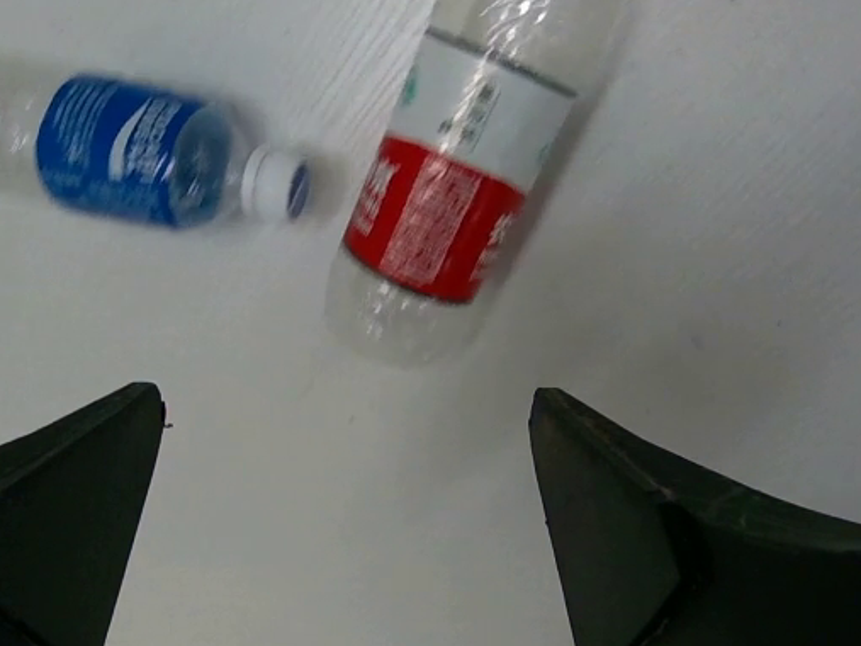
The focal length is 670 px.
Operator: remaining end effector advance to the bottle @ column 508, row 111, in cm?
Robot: About 12.3 cm.
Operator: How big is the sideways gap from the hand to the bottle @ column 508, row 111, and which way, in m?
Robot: Right 0.054 m.
